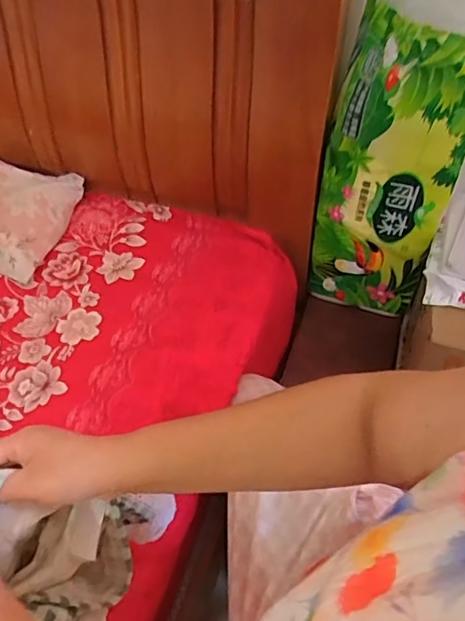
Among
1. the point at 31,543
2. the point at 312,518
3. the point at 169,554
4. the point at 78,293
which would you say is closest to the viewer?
the point at 31,543

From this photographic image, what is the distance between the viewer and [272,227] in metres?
1.008

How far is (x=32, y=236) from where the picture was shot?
36.86 inches

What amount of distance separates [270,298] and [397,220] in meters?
0.246

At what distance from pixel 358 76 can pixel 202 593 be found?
3.390ft

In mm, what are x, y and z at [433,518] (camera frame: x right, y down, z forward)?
(115, 118, 303)

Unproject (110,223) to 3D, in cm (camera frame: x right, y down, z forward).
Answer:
(-23.1, -16.5, 99.7)

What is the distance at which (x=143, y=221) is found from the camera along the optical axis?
99.2 centimetres

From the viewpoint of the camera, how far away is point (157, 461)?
427 millimetres

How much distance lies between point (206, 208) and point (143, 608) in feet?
2.173

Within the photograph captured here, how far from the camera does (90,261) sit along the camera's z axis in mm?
953

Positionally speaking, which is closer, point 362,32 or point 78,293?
point 362,32

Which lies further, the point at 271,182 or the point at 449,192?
the point at 271,182

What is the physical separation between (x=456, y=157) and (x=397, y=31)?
0.628ft

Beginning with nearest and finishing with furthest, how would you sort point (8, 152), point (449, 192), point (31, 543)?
point (31, 543), point (449, 192), point (8, 152)

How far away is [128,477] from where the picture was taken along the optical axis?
0.423 m

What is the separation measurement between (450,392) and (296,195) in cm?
62.5

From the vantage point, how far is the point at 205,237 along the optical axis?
977 millimetres

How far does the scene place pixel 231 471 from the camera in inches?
17.54

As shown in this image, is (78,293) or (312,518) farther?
(78,293)

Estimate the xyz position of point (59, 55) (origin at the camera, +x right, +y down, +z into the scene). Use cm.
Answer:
(-27.9, -41.1, 84.4)

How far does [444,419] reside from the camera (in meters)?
0.356

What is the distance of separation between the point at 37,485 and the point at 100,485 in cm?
4.8
